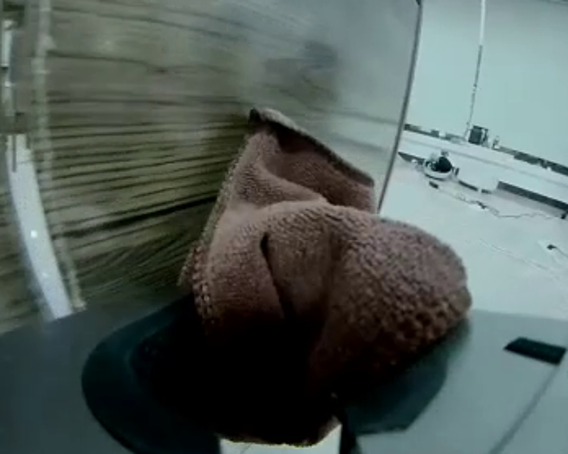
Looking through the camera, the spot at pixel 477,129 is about 2.21 meters away.
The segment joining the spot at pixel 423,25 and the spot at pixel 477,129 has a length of 1.73 meters.
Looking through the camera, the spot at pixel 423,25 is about 2.46 meters away.
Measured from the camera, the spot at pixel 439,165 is 2.52 meters away.
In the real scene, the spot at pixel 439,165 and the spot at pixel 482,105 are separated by 1.16 meters, point to point.
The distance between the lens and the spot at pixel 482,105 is 2.50 meters.
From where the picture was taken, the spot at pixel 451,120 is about 2.81 meters away.
